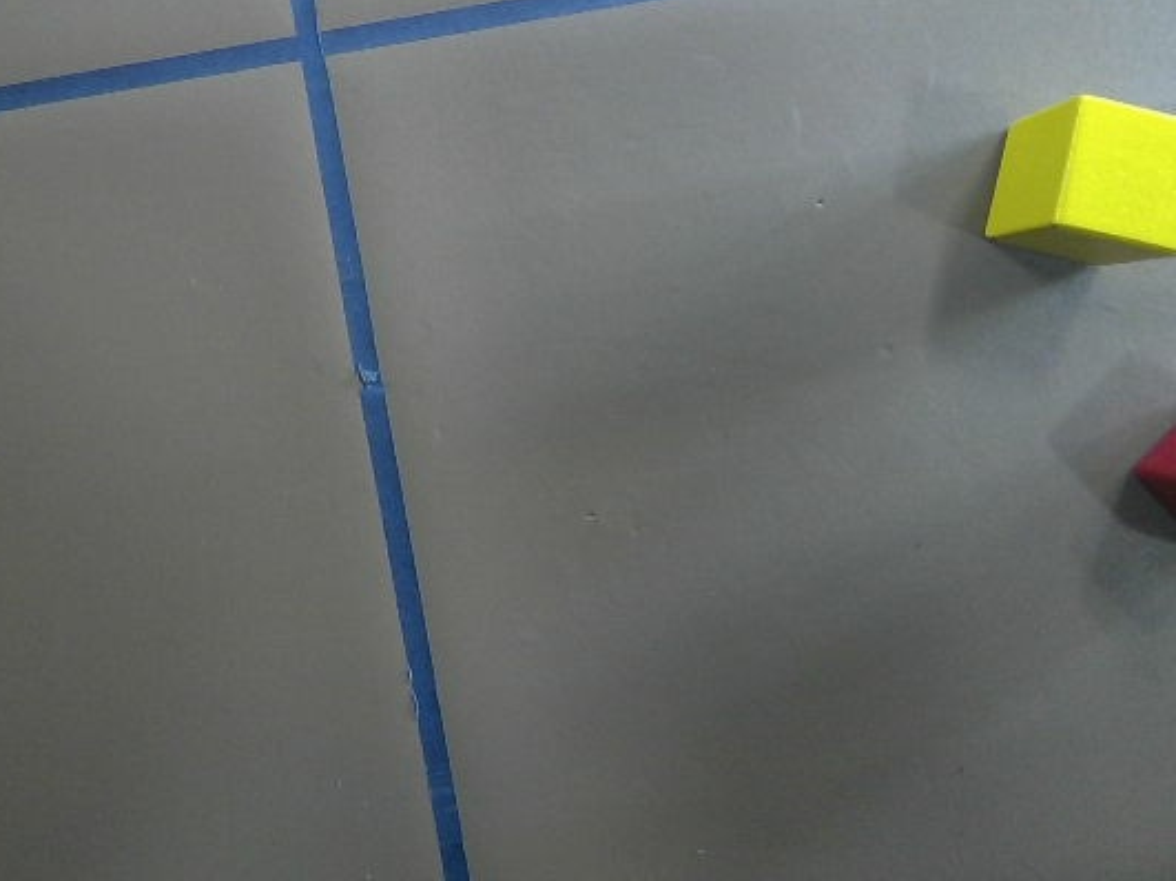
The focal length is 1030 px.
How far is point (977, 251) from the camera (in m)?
0.413
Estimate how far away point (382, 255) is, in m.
0.409
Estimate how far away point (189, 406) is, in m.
0.407
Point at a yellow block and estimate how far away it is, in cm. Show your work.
Position in the image: (1084, 193)
Edge pixels: (1075, 260), (1113, 100)
Size in the image = √((1113 − 1075)² + (260 − 100)²) = 164 px
Physical size ≈ 6.2 cm
Depth = focal length × physical size / size in the image = 1030 × 6.2 / 164 = 38.9 cm
